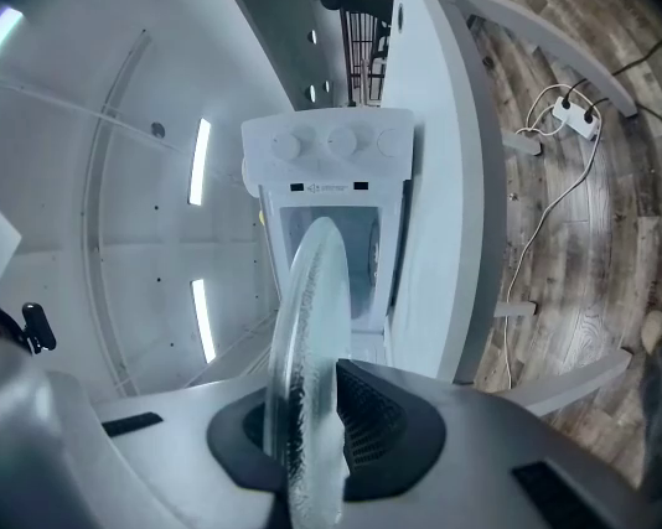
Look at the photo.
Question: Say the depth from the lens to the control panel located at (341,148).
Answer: 8.6 in

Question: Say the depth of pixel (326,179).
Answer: 9.6 in

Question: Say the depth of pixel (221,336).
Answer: 125.6 in

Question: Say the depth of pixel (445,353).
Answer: 6.0 in

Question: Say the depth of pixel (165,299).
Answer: 85.3 in

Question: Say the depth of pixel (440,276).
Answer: 6.9 in

